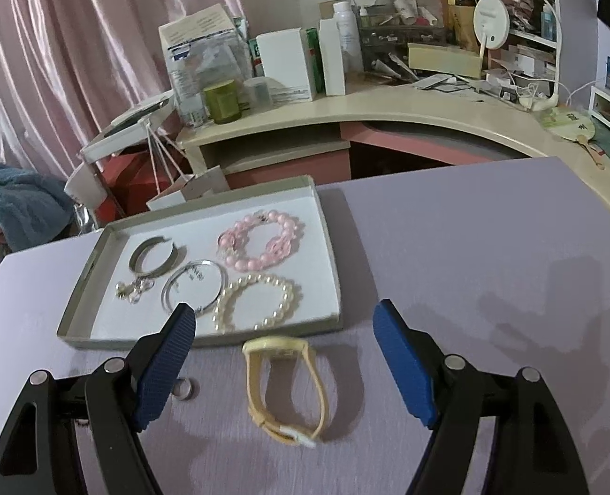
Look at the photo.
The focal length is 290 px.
The surface at (234,325) closer than the surface at (303,150)?
Answer:
yes
Give me the depth of the surface at (432,145). A rough figure will do.
Answer:
53 centimeters
How far back from the lens is the surface at (464,202)? A rough figure will do.
Answer:
30 centimeters
which of the surface at (112,329) and the surface at (437,58) does the camera see from farther away
Answer:
the surface at (437,58)
distance camera the surface at (334,14)
A rough figure will do.
Answer:
65 centimeters
